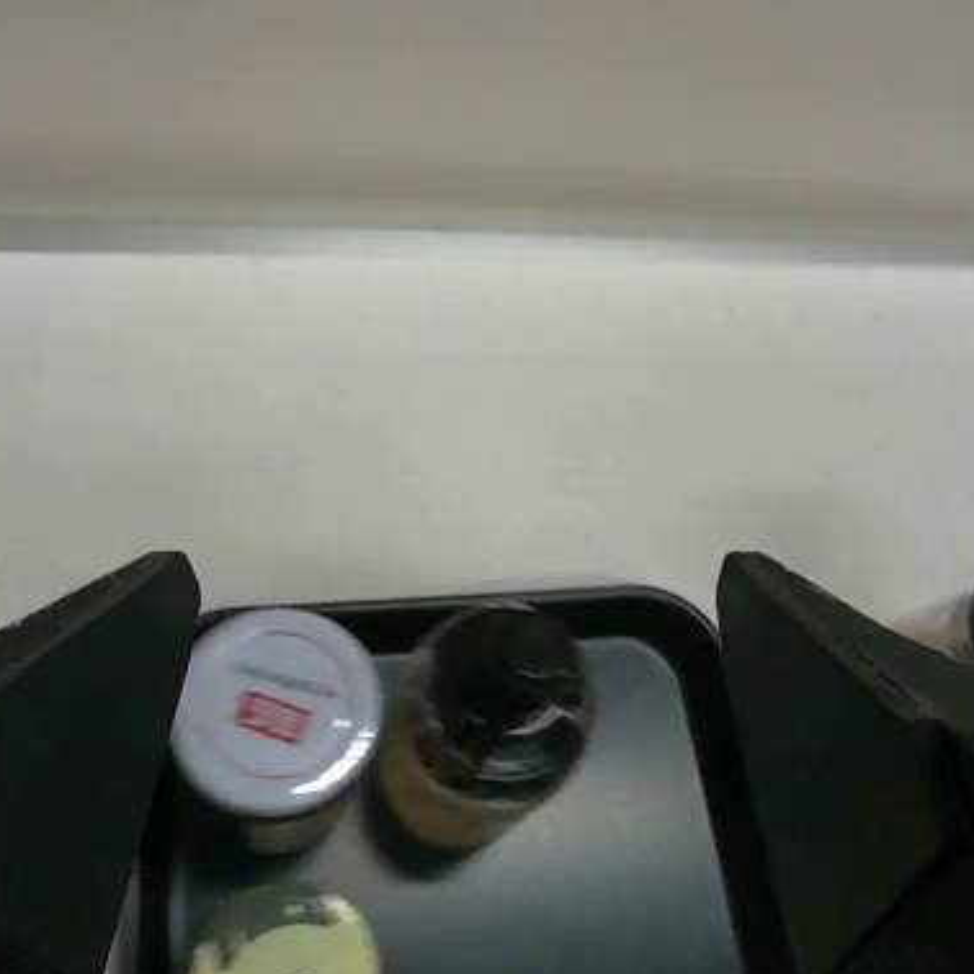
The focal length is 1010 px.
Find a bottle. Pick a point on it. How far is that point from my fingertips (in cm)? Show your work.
Where the fingertips would meet: at (451, 577), depth ≈ 14.9 cm
Bottle: at (488, 727), depth ≈ 29.6 cm
Ahead = object depth - fingertip depth = 29.6 - 14.9 = 14.7 cm
Right of the fingertips ≈ 0.6 cm
Down from the fingertips ≈ 6.1 cm
Straight-line distance = sqrt(ahead^2 + right^2 + down^2) = sqrt(14.7^2 + 0.6^2 + 6.1^2) = 15.9 cm
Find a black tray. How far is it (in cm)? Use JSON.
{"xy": [614, 934], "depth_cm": 38.0}
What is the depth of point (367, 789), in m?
0.387
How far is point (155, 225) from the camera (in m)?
0.495
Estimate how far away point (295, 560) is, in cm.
42.6
